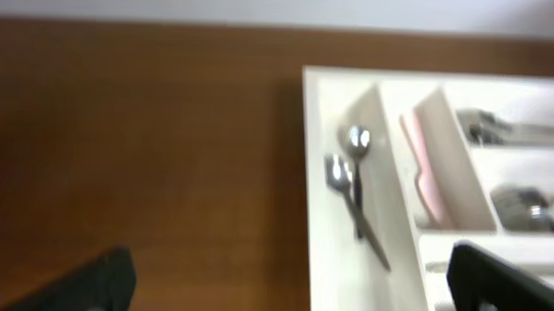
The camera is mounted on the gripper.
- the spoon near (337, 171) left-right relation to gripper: right
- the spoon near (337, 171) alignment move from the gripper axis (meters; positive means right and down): [0.05, 0.11]
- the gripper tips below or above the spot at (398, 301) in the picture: above
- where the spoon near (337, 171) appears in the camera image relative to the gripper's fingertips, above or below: above
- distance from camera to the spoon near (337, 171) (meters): 0.36
